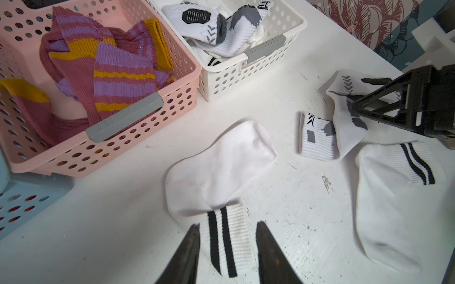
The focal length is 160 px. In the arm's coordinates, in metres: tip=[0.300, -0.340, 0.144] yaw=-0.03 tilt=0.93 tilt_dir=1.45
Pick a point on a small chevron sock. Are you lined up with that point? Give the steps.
Small chevron sock: pixel (318, 138)
Spot straight below the gripper: (216, 225)
Gap right in the image ≈ 0.169 m
Gap up in the image ≈ 0.121 m
Image right, in the arm's axes = (cos(yaw), sin(yaw)) = (cos(-0.03), sin(-0.03)) = (1.000, -0.030)
Image up, in the arm's axes = (-sin(yaw), cos(yaw)) = (0.030, 1.000)
Move = gap right × image right + gap up × image up = 0.169 × (1.000, -0.030) + 0.121 × (0.030, 1.000) = (0.173, 0.116) m
Goal = tip + move = (0.300, -0.340) + (0.173, 0.116) = (0.473, -0.224) m
Distance to move = √(0.173² + 0.116²) = 0.208 m
Lined up (within 0.02 m)? 0.208 ≥ 0.02, so no
